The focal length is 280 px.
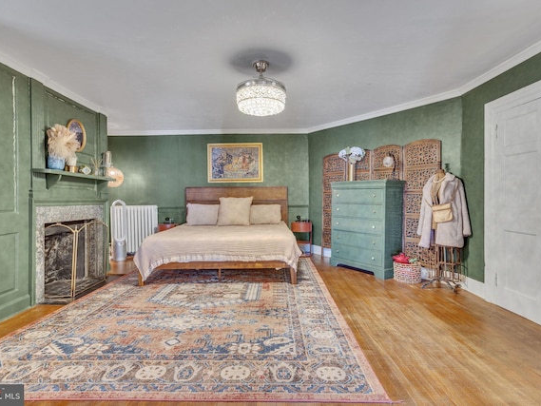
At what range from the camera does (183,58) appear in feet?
9.20

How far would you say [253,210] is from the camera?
5465mm

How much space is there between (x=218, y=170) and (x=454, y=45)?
169 inches

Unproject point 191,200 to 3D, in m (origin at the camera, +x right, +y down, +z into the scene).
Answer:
(-1.63, -0.06, 5.81)

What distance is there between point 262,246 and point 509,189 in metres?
2.75

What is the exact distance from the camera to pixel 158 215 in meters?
5.84

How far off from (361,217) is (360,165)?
1.10 meters

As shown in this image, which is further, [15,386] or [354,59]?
[354,59]

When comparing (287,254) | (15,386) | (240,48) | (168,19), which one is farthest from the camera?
(287,254)

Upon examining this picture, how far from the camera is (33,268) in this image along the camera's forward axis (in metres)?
3.07

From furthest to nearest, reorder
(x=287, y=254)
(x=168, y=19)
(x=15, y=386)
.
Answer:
(x=287, y=254), (x=168, y=19), (x=15, y=386)

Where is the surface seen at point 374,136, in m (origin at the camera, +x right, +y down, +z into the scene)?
(1.74, -1.12, 4.84)

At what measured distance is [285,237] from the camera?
12.3 ft

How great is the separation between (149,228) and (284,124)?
339 centimetres

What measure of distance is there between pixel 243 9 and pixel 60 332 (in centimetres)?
300

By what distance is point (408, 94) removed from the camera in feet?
12.9

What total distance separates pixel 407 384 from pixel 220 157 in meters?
4.93

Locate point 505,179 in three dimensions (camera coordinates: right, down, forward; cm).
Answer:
(248, -25, 308)

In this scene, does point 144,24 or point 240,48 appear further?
point 240,48

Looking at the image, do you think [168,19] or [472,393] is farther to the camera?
[168,19]

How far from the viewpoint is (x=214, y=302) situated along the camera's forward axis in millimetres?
3071

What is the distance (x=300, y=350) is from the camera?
2.10 m

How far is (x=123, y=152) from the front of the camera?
5810 mm
